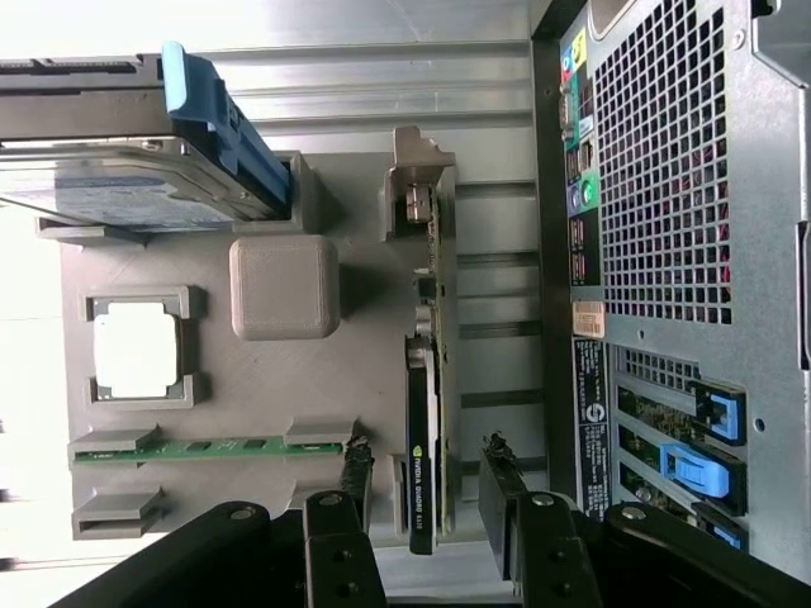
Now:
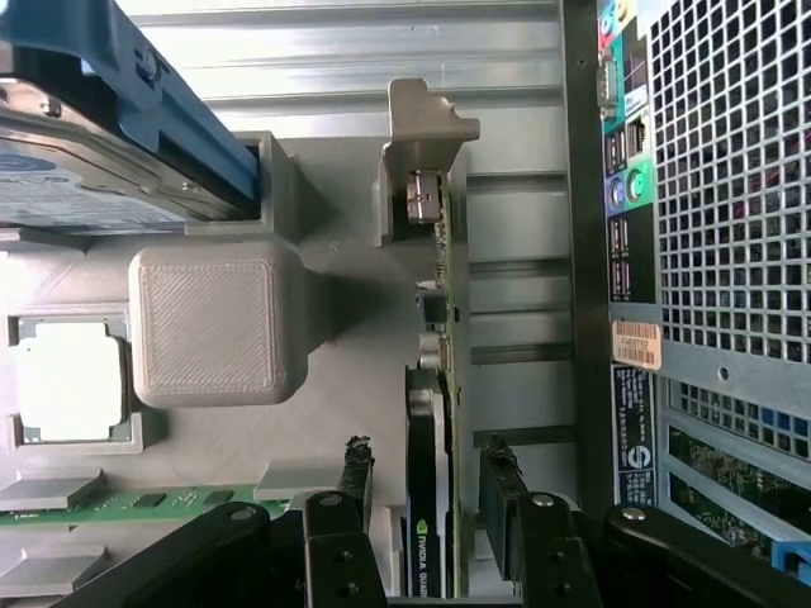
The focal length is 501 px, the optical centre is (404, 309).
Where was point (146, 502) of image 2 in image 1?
[196, 447]
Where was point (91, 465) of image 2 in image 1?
[150, 419]
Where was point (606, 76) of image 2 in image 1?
[565, 105]
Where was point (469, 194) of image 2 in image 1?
[457, 199]
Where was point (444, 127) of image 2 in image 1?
[431, 158]
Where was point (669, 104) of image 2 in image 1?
[608, 131]
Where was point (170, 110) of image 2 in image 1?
[243, 144]
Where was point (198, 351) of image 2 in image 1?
[274, 302]
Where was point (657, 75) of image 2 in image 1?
[599, 108]
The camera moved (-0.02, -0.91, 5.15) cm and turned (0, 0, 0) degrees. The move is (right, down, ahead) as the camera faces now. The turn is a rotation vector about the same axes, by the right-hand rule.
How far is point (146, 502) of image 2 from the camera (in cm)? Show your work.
Match in image 1: (196, 447)
Lens distortion: small
Without the rotation = (196, 447) rotated by (0, 0, 0) degrees = (196, 447)
Shift in y = 447 - 502 = -55 px
Pixels from centre = 447 - 309 = 138 px
Depth = (focal length × move down - pixels from centre × move ahead) / shift = (501 × (-0.91) - 138 × 5.15) / (-55) = (-455.91 - 710.7) / (-55) = -1166.61 / (-55) = 21.2 cm
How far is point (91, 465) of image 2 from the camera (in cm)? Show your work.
Match in image 1: (150, 419)
Lens distortion: small
Without the rotation = (150, 419) rotated by (0, 0, 0) degrees = (150, 419)
Shift in x = 150 - 91 = 59 px
Pixels from centre = 150 - 404 = -254 px
Depth = (focal length × move right - pixels from centre × move ahead) / shift = (501 × (-0.02) - (-254) × 5.15) / 59 = (-10.02 - (-1308.1)) / 59 = 1298.08 / 59 = 22.0 cm
